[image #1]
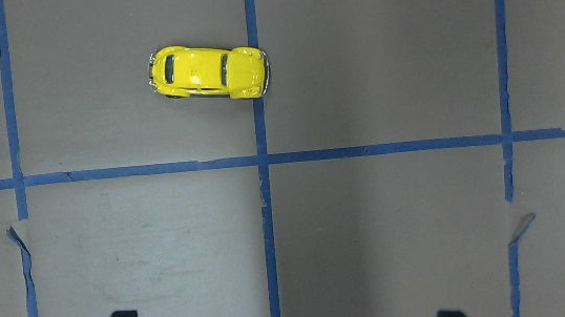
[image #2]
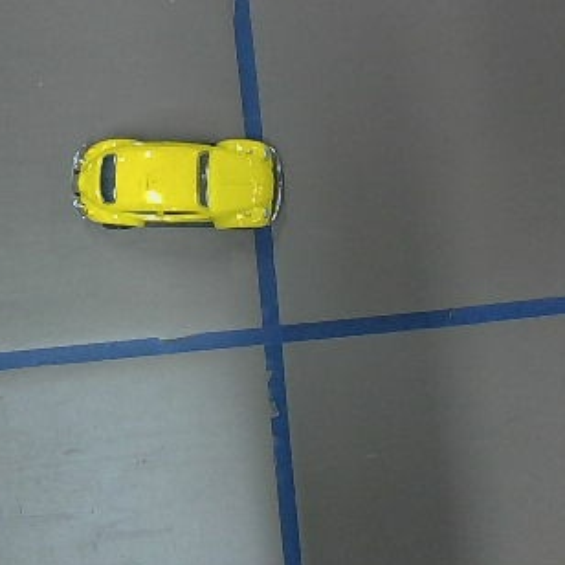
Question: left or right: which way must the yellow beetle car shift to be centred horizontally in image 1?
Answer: Right.

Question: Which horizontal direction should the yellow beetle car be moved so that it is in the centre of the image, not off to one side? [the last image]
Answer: Right.

